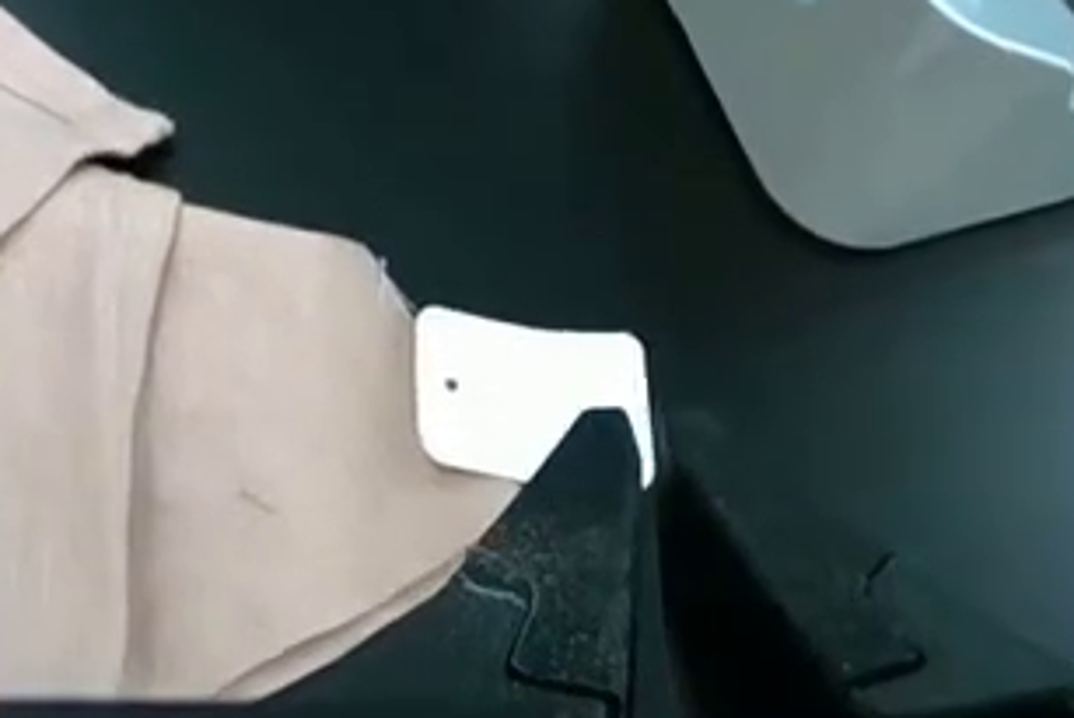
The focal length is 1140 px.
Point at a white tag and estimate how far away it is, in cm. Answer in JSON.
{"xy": [512, 380], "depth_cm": 22.8}
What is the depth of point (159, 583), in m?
0.194
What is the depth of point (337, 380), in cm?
21.9
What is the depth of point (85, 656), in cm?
17.7
